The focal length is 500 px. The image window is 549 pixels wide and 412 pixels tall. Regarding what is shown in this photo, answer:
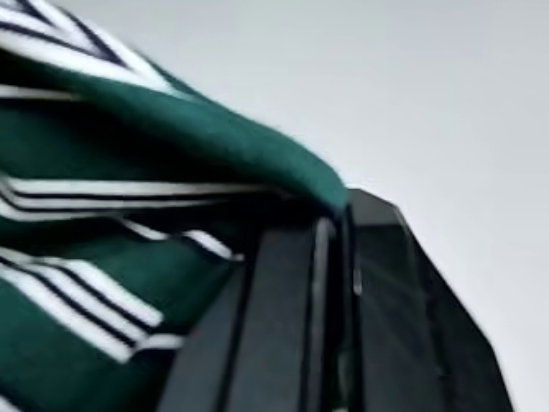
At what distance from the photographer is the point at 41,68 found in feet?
0.260

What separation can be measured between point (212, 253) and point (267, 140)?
0.072 feet

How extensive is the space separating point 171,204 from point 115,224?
11 millimetres

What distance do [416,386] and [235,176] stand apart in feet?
0.138

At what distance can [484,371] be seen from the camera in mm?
61

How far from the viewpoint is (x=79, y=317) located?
0.287 ft

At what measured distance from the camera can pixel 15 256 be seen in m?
0.095

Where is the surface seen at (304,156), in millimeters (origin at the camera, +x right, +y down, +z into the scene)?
(5, -8, 80)

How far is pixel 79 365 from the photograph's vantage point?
0.085 metres

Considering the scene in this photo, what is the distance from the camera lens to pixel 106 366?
85 millimetres

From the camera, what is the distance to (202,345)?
0.063 meters

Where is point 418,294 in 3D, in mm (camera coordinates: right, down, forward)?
(19, 11, 66)

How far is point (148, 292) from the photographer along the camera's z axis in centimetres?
8.6

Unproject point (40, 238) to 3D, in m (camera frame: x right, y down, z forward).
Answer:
(-0.043, 0.006, 0.094)

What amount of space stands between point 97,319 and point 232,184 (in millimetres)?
32

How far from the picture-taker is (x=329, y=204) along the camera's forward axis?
0.079 metres
